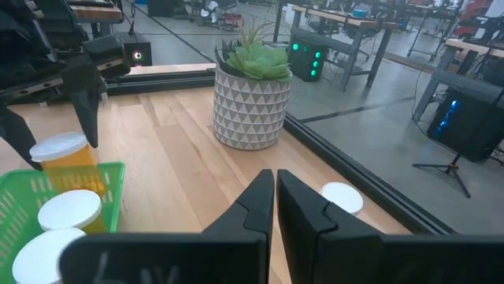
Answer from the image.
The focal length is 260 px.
Operator: Camera-to-basket near x=27, y=189 range? Tell me briefly.
Robot: Roughly 10.5 inches from the viewpoint.
Operator: What's the actual width across the white patterned pot near x=249, y=99? Tell me briefly.
Robot: 4.8 inches
Operator: When you look at this picture and think about how far things are from the camera, which would you say is nearer, the white cap near x=64, y=144 or the white patterned pot near x=249, y=99? Answer in a sentence.
Robot: The white cap is closer to the camera.
